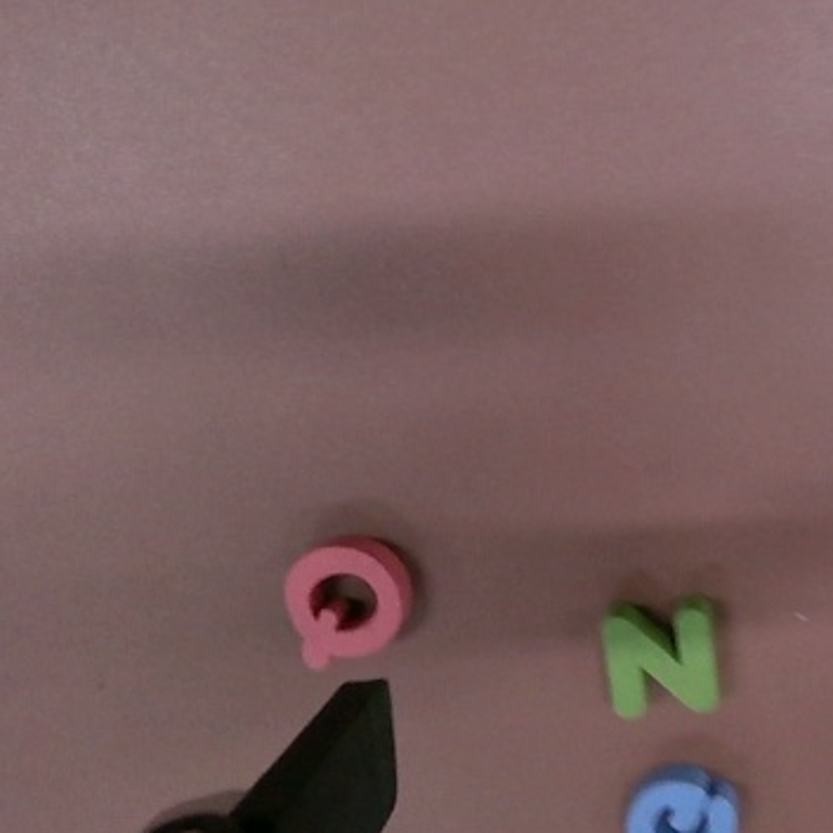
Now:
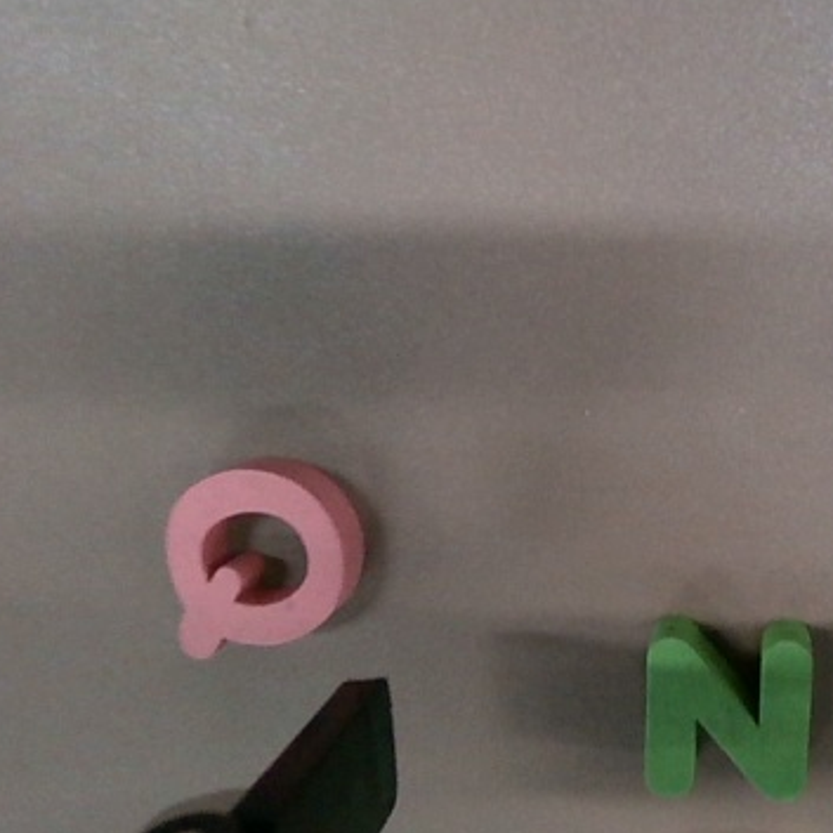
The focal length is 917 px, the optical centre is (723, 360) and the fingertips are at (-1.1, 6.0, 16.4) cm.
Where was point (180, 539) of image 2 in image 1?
[294, 594]
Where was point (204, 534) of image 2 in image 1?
[309, 591]
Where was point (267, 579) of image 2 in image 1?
[352, 612]
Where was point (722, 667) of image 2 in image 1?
[653, 631]
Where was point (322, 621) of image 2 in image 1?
[390, 637]
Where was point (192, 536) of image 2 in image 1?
[301, 593]
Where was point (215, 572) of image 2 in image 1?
[319, 613]
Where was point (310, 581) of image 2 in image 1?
[380, 613]
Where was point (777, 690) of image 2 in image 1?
[690, 642]
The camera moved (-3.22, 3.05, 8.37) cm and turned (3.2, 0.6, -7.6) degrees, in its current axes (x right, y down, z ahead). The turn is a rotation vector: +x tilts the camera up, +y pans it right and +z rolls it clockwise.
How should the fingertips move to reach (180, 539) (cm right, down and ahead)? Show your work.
Match in image 1: (294, 594)
Lens distortion: small
With the camera's turn undone = (294, 594) rotated by (-3.2, -0.6, 7.6) degrees = (245, 590)
Parallax in x = 245 - 180 = 65 px
Pixels from centre = 245 - 723 = -478 px
Depth = (focal length * move right - pixels from centre * move ahead) / parallax = (917 * (-3.22) - (-478) * 8.37) / 65 = (-2952.74 - (-4000.86)) / 65 = 1048.12 / 65 = 16.1 cm
Right of the camera = (x - centre x) * depth / focal length = (180 - 723) * 16.1 / 917 = -9.5 cm
Down from the camera = (y - centre y) * depth / focal length = (539 - 360) * 16.1 / 917 = 3.1 cm
Offset = (right, down, depth) - fingertips = (-9.5, 3.1, 16.1) - (-1.1, 6.0, 16.4) = (-8.4, -2.9, -0.3) cm
Would the fingertips close on that exact spot? no
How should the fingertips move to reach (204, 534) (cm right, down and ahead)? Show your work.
Match in image 1: (309, 591)
Lens distortion: small
With the camera's turn undone = (309, 591) rotated by (-3.2, -0.6, 7.6) degrees = (261, 588)
Parallax in x = 261 - 204 = 57 px
Pixels from centre = 261 - 723 = -462 px
Depth = (focal length * move right - pixels from centre * move ahead) / parallax = (917 * (-3.22) - (-462) * 8.37) / 57 = (-2952.74 - (-3866.94)) / 57 = 914.2 / 57 = 16.0 cm
Right of the camera = (x - centre x) * depth / focal length = (204 - 723) * 16.0 / 917 = -9.1 cm
Down from the camera = (y - centre y) * depth / focal length = (534 - 360) * 16.0 / 917 = 3.0 cm
Offset = (right, down, depth) - fingertips = (-9.1, 3.0, 16.0) - (-1.1, 6.0, 16.4) = (-8.0, -3.0, -0.4) cm
Would the fingertips close on that exact spot? no
